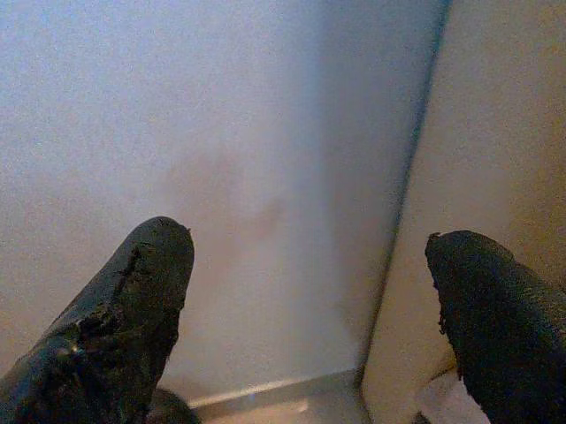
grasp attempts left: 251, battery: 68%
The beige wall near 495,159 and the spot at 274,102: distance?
17.9 cm
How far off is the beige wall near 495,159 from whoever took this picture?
25.6 cm
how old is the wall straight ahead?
can't tell from the photo
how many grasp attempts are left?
251 attempts
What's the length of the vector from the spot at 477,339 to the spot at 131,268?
7.5 cm
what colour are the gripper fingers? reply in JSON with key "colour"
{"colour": "black"}
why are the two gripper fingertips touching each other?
they aren't, there's a wide gap
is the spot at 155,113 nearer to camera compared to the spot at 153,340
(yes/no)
No
